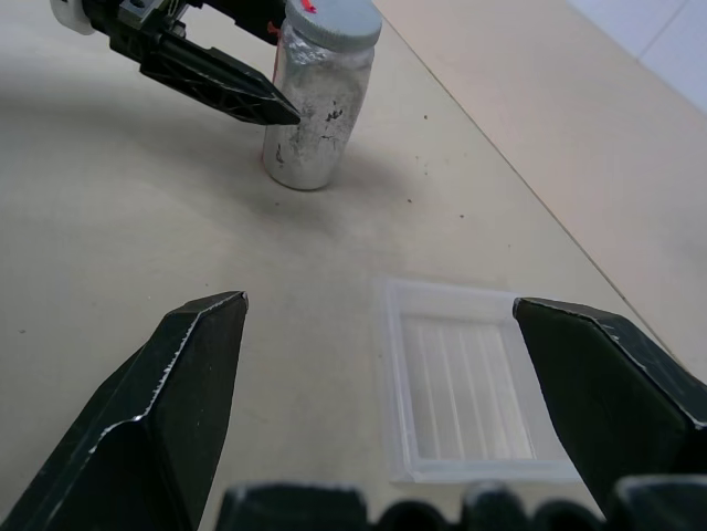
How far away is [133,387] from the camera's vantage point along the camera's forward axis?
62 mm

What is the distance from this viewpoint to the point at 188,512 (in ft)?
0.218

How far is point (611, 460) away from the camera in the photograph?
0.070 m

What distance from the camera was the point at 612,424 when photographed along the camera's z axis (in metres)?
0.070

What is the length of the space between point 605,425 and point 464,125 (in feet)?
1.187

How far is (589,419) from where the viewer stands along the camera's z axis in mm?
75

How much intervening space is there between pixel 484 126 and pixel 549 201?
9.5 centimetres

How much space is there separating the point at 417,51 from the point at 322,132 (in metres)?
0.263

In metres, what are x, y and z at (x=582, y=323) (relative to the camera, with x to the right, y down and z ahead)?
(0.042, 0.011, 0.078)

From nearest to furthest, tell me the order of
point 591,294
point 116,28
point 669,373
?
point 669,373, point 116,28, point 591,294

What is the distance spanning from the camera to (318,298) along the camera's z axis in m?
0.244

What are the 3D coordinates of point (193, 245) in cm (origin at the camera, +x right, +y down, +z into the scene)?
(-8.5, -1.0, 24.3)

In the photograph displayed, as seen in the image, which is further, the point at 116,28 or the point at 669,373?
the point at 116,28

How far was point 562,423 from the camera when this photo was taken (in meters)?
0.084

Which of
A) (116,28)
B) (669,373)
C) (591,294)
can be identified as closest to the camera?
(669,373)

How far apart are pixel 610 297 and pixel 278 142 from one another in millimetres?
253

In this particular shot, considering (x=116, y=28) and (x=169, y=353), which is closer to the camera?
(x=169, y=353)

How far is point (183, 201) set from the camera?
0.258 metres

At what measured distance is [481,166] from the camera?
1.190 feet

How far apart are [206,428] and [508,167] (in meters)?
0.358

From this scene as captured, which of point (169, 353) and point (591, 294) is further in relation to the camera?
point (591, 294)

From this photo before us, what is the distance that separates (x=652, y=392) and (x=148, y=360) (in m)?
0.075

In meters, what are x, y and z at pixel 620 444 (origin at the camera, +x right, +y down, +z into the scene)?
(0.043, 0.028, 0.068)
